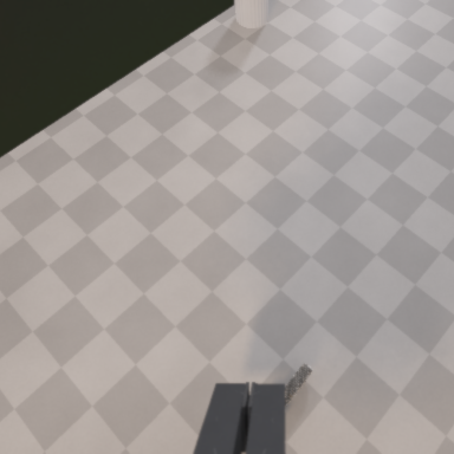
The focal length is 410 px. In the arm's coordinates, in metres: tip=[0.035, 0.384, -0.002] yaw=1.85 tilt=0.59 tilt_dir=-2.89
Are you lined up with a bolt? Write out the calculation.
Bolt: pixel (297, 382)
Going straight down, the gripper lands at: (253, 407)
Gap right in the picture ≈ 0.016 m
Gap up in the picture ≈ 0.008 m
Picture right, in the arm's axes = (cos(yaw), sin(yaw)) = (cos(1.85), sin(1.85)) = (-0.276, 0.961)
Picture up, in the arm's axes = (-sin(yaw), cos(yaw)) = (-0.961, -0.276)
Move = gap right · picture right + gap up · picture up = 0.016 · (-0.276, 0.961) + 0.008 · (-0.961, -0.276) = (-0.012, 0.013) m
New position = tip + move = (0.035, 0.384) + (-0.012, 0.013) = (0.023, 0.397) m
Distance to move = √((-0.012)² + 0.013²) = 0.018 m
Lined up (within 0.02 m)? 0.018 < 0.02, so yes
